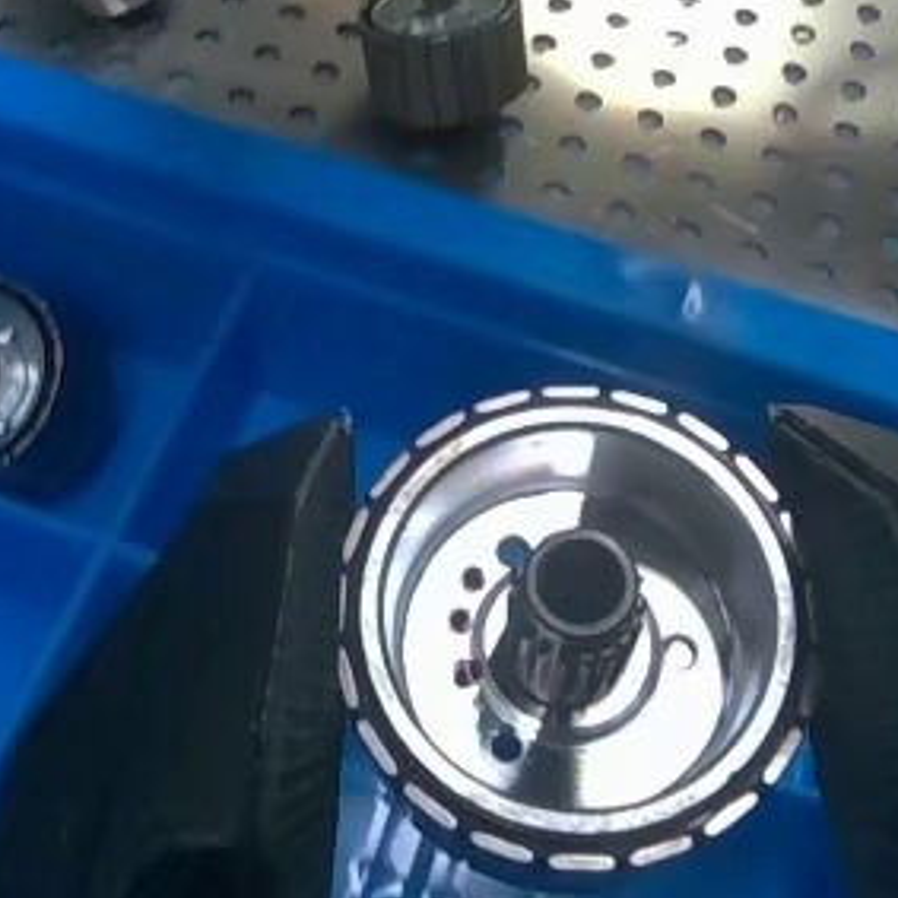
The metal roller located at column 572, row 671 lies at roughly 9.4 centimetres from the camera.
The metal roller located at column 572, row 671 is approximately 3.6 centimetres in width.
